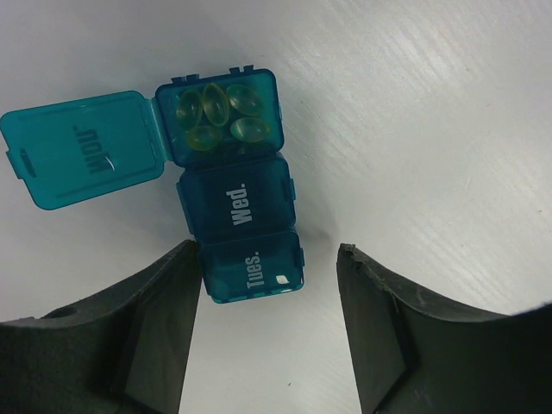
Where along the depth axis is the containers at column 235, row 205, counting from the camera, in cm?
12.1 cm or so.
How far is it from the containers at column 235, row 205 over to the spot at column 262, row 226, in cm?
Around 1.3 cm.
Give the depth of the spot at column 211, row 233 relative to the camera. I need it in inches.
It's 4.9 in away.
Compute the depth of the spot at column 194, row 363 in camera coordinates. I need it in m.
About 0.179 m from the camera.
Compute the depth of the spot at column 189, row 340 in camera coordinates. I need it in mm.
I'd say 127 mm.
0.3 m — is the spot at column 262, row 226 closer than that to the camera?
yes
